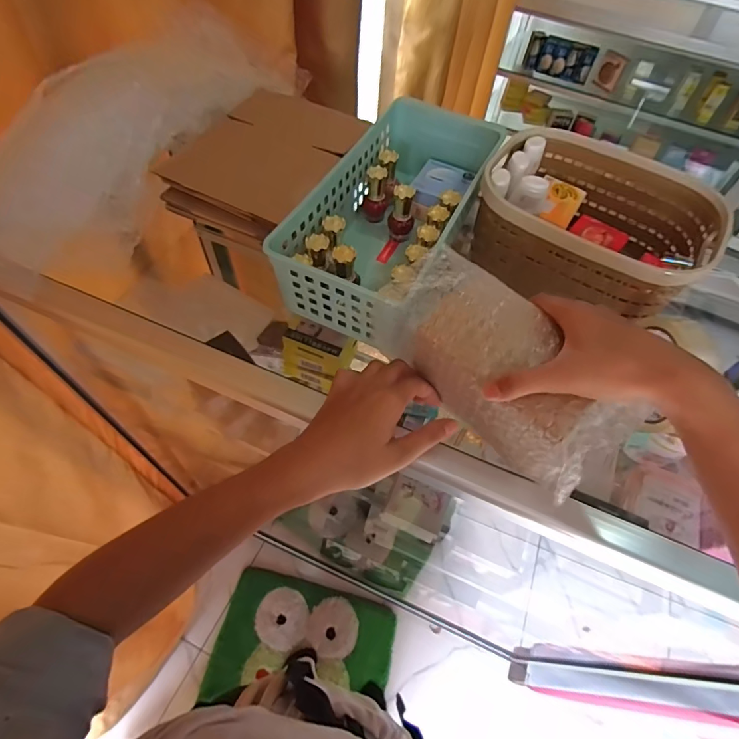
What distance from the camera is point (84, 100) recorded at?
0.437 metres

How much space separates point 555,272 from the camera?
16.15 inches

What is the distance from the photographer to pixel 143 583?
29.7 cm

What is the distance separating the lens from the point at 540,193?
1.363ft

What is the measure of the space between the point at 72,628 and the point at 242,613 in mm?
1018

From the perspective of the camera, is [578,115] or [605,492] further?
[578,115]

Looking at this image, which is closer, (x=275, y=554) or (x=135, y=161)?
(x=135, y=161)

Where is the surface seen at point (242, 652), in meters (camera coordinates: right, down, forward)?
(-0.330, 0.733, 1.119)

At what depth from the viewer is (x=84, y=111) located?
1.436 ft

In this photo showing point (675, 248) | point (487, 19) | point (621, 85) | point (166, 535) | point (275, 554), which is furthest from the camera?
point (621, 85)

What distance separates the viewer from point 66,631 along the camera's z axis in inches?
11.15

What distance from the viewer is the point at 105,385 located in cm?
71.3

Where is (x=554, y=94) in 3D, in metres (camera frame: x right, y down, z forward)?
(0.660, -0.982, 1.539)

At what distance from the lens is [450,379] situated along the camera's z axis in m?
0.339

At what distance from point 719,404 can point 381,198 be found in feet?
1.243

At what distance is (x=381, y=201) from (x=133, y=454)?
76.1 centimetres

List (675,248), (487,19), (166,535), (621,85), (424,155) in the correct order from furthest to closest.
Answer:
1. (621,85)
2. (487,19)
3. (424,155)
4. (675,248)
5. (166,535)

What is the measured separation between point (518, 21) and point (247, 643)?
232.7 cm

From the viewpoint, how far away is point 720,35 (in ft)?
3.917

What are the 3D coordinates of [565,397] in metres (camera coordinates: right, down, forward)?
(0.133, 0.019, 0.292)

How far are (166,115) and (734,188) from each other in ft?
5.609

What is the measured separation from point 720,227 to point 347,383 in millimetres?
372

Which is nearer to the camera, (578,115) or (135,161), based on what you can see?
(135,161)
